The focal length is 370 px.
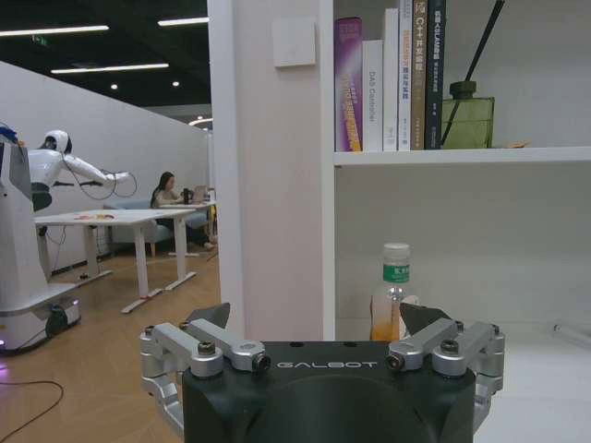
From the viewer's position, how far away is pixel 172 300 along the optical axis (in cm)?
323.4

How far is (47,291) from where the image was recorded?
249.5cm

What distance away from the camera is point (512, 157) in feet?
1.617

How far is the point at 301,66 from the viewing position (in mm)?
746

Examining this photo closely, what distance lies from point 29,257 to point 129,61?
536.1cm

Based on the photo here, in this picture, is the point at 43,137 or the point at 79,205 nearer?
the point at 43,137

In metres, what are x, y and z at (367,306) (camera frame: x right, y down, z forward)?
(0.156, 0.174, 0.792)

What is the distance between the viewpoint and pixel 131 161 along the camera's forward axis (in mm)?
5419

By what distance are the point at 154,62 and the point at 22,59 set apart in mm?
2288

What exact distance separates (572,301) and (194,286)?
333.3 cm

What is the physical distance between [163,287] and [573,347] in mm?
3509

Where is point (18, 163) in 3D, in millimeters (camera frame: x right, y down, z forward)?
(-1730, -396, 2243)

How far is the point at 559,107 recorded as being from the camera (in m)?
0.690

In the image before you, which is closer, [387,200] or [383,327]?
[383,327]

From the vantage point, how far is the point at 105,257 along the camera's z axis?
4901 mm

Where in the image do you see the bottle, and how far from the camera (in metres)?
(392, 292), 0.560 metres

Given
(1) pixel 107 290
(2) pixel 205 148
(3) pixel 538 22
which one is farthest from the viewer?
(2) pixel 205 148

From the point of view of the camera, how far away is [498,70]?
2.275ft
